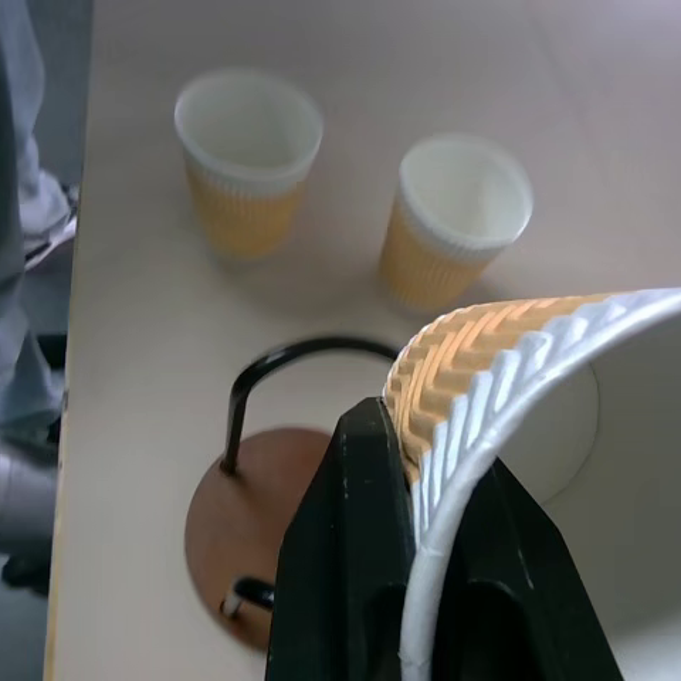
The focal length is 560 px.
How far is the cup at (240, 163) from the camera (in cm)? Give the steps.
True size ≈ 7.0 cm
Endpoints: (188, 176), (318, 146)
Apparent size = √((318 − 188)² + (176 − 146)²) = 133 px
Depth = focal length × true size / apparent size = 560 × 7.0 / 133 = 29.5 cm
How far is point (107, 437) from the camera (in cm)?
28.3
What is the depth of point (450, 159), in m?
0.33
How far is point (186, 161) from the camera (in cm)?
28.9
